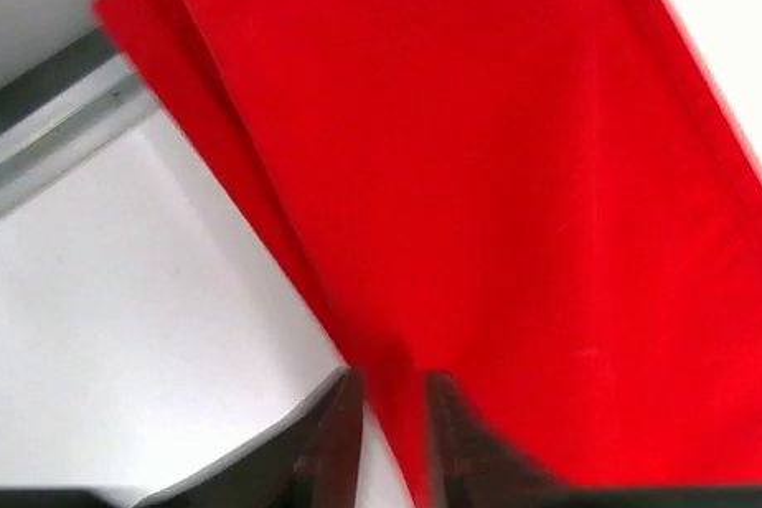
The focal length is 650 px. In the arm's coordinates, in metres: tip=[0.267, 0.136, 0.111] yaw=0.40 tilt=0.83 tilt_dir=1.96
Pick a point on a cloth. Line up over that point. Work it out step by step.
Cloth: at (452, 106)
Spot straight below the gripper: (395, 343)
Gap right in the picture: about 0.019 m
Gap up in the picture: about 0.081 m
Picture right, in the arm's axes = (cos(yaw), sin(yaw)) = (cos(0.40), sin(0.40)) = (0.921, 0.389)
Picture up, in the arm's axes = (-sin(yaw), cos(yaw)) = (-0.389, 0.921)
Move = gap right * picture right + gap up * picture up = 0.019 * (0.921, 0.389) + 0.081 * (-0.389, 0.921) = (-0.014, 0.082) m
Target = tip + move = (0.267, 0.136) + (-0.014, 0.082) = (0.253, 0.218) m
Length of the move = sqrt((-0.014)^2 + 0.082^2) = 0.083 m
Lined up to begin with (within 0.02 m)? 0.083 >= 0.02, so no
